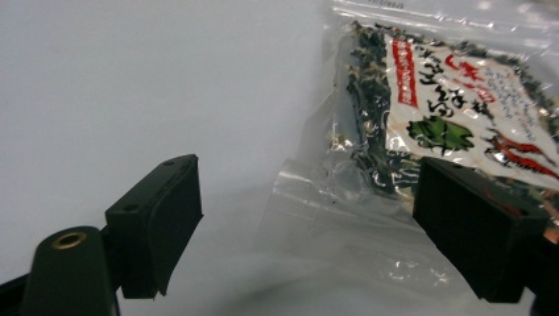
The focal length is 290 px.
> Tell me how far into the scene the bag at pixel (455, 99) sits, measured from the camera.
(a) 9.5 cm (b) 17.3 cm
(b) 17.3 cm
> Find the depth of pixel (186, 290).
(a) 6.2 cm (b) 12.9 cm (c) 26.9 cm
(b) 12.9 cm
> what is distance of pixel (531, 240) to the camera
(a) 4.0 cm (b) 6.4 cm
(b) 6.4 cm
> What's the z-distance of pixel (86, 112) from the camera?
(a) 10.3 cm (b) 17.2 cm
(b) 17.2 cm
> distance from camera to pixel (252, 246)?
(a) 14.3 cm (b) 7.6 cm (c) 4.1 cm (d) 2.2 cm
(a) 14.3 cm
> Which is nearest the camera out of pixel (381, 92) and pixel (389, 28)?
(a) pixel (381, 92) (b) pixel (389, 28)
(a) pixel (381, 92)
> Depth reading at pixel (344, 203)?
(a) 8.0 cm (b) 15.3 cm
(b) 15.3 cm
